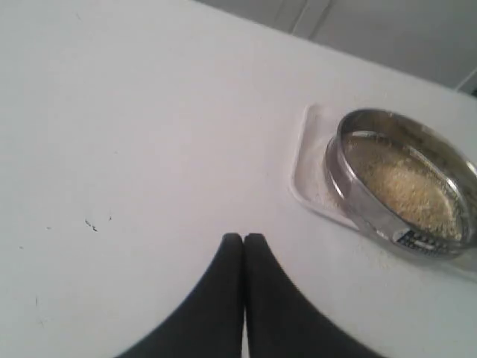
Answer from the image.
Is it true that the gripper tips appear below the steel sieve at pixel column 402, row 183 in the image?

yes

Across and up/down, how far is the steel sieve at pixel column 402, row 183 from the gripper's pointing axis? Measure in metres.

0.202 metres to the right and 0.111 metres down

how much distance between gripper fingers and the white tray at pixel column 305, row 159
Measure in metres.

0.354 metres

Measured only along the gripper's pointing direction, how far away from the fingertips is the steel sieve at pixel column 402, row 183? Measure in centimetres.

31.6 centimetres

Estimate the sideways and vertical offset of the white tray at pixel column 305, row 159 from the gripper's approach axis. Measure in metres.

0.084 metres to the right and 0.087 metres down

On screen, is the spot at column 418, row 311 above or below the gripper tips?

below

